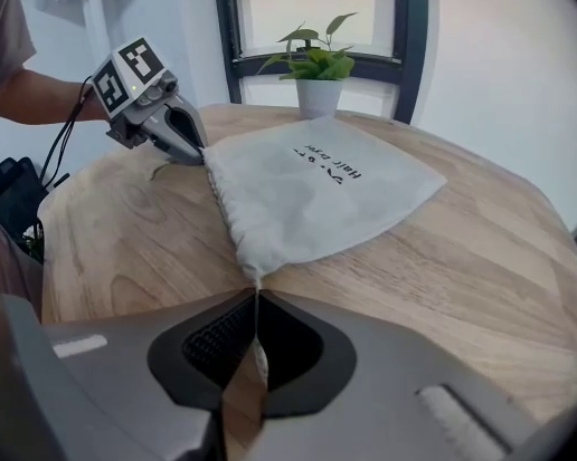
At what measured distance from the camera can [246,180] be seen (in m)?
0.176

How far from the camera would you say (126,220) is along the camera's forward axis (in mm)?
150

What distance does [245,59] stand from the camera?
61.8 cm

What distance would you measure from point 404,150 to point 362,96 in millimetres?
556

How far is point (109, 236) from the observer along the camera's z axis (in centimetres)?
13.3

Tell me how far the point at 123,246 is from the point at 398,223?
0.279 metres

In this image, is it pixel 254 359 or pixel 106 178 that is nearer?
pixel 254 359

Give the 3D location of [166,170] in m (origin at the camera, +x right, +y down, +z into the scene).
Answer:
(-0.195, -0.095, 0.218)

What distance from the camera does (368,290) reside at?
11.7 cm

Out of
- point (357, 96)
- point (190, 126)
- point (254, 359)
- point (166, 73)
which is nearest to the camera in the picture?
point (254, 359)

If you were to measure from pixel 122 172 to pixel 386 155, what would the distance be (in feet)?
1.530

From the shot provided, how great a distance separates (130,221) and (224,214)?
0.123m

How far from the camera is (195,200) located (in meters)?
0.175

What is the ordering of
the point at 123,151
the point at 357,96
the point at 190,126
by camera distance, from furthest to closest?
1. the point at 357,96
2. the point at 123,151
3. the point at 190,126

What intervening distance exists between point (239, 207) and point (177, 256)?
73 millimetres

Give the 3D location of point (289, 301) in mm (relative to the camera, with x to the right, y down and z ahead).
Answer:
(1, 42, 97)

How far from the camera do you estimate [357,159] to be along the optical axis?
0.202m

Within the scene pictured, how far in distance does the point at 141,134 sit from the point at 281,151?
0.657 ft

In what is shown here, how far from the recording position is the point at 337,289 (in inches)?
4.65

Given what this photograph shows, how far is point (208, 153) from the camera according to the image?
218mm

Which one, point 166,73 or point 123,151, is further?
point 123,151

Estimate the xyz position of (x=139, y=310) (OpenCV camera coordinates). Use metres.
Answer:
(-0.111, 0.066, 0.095)
